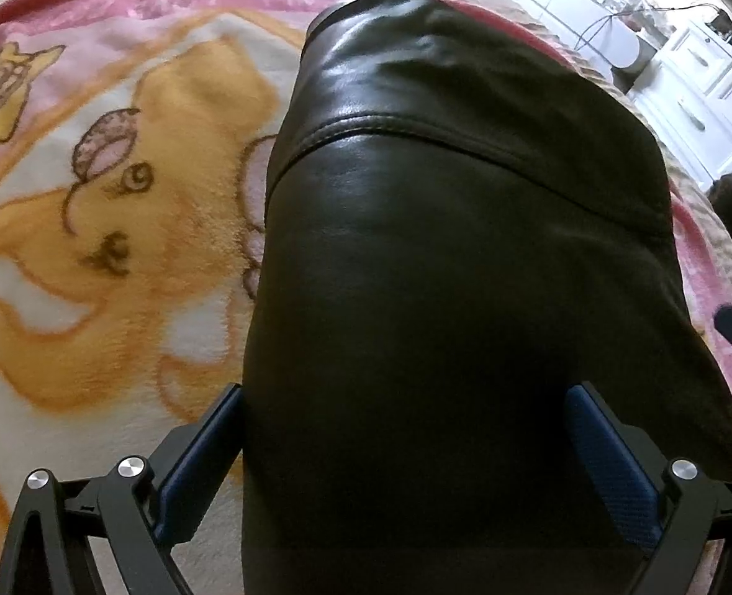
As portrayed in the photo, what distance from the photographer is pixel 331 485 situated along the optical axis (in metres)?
0.085

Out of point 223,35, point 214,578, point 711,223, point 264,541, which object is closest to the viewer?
point 264,541

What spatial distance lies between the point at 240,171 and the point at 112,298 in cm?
10.5

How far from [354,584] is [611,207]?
17.2 cm

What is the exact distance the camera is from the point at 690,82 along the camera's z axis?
2.634 ft

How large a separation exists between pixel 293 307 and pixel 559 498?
0.097 m

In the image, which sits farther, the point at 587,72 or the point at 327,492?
the point at 587,72

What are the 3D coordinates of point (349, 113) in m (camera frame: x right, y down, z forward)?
(-0.007, -0.064, 0.123)

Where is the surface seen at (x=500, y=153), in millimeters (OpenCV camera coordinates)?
(48, -52, 125)

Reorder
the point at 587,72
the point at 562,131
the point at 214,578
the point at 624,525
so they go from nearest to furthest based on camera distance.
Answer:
the point at 624,525 < the point at 214,578 < the point at 562,131 < the point at 587,72

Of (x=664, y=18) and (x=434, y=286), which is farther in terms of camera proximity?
(x=664, y=18)

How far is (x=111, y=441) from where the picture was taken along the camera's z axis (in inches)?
4.85

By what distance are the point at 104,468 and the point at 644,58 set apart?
169.1 cm

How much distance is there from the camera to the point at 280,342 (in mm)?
102

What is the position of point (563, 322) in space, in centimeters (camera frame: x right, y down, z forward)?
(6.3, 0.8, 11.0)

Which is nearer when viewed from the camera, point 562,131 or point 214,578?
point 214,578

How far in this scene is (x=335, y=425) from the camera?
9.0 centimetres

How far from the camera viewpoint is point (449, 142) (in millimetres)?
120

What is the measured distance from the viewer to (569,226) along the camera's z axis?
126 mm

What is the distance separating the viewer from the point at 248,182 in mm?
208

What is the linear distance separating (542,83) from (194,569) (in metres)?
0.257

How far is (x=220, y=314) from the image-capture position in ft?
0.543
